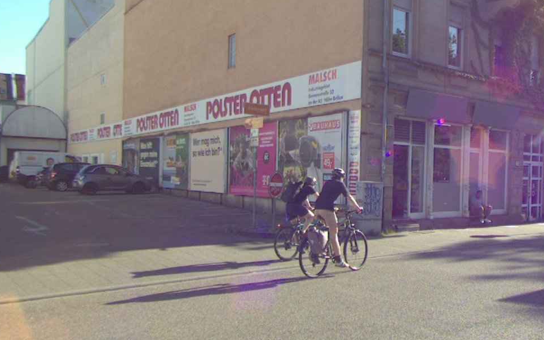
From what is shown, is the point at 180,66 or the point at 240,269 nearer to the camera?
the point at 240,269

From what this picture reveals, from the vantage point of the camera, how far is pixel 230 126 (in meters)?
22.1

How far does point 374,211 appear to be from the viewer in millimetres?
14966

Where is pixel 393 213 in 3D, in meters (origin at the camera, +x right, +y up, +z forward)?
(3.96, -1.36, 17.94)

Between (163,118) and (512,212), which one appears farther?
(163,118)

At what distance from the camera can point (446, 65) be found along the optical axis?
17273mm

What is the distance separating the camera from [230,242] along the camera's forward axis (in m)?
12.5

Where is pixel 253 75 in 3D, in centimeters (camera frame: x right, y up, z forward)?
(-64, 335, 2096)

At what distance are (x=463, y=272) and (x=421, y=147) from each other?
8.49 m

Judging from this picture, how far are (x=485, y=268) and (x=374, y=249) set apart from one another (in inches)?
120

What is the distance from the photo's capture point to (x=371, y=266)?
10175mm

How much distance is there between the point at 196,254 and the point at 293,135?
7.85 m

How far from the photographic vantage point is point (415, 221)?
16400 millimetres

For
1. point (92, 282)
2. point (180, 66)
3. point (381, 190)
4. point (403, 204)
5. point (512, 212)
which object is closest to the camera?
point (92, 282)

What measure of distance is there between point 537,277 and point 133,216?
12.6m

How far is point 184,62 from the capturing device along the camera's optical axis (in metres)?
27.2

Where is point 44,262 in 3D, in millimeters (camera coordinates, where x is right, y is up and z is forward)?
(-3845, -1520, 9968)

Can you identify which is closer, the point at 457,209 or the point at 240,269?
the point at 240,269

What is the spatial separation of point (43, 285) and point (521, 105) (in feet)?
56.0

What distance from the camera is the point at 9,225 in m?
15.1

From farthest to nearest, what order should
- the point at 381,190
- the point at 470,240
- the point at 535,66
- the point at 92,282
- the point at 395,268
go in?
the point at 535,66 → the point at 381,190 → the point at 470,240 → the point at 395,268 → the point at 92,282

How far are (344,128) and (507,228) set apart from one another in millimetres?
6394

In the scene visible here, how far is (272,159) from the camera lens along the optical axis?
19.4m
